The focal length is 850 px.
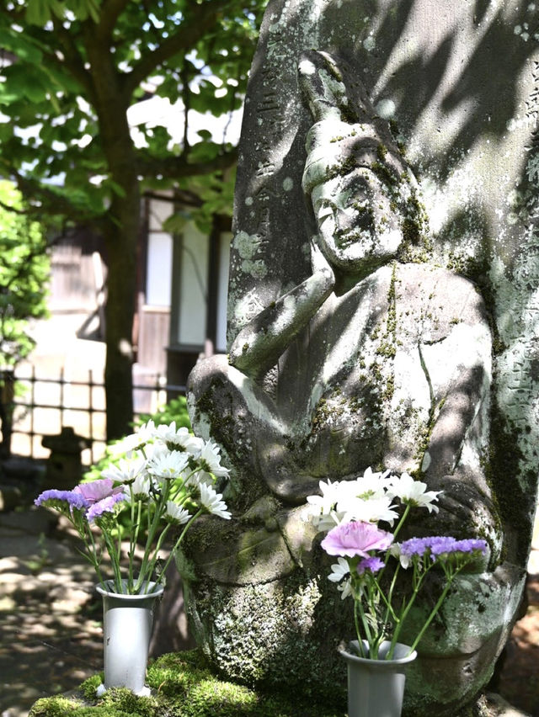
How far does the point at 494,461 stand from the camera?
8.54 ft

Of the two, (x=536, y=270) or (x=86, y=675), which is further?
(x=86, y=675)

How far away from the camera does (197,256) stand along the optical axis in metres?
11.4

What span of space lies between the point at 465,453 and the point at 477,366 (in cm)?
25

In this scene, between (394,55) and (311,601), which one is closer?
(311,601)

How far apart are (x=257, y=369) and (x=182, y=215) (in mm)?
4982

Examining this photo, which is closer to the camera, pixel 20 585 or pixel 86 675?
pixel 86 675

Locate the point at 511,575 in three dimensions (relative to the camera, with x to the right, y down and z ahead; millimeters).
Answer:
(687, 616, 2410)

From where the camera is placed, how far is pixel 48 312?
36.2ft

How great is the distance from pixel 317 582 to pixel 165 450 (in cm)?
57

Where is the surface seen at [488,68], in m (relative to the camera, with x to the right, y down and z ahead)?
(0.71, -0.94, 2.74)

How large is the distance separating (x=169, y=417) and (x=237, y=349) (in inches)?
133

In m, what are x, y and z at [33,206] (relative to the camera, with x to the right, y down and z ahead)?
(-1.95, -1.25, 7.01)

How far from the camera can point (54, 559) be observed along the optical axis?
6496mm

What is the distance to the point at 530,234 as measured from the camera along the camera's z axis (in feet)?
8.57

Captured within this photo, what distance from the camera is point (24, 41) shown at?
3779 mm

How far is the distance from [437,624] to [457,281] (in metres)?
1.02

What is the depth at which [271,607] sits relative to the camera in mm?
2418

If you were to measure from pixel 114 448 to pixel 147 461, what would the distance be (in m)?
3.19

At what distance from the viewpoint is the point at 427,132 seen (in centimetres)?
282

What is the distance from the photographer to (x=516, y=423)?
8.52 feet

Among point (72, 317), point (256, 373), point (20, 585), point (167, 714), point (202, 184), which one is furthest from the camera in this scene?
point (72, 317)

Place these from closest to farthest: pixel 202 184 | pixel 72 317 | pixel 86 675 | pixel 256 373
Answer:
pixel 256 373
pixel 86 675
pixel 202 184
pixel 72 317
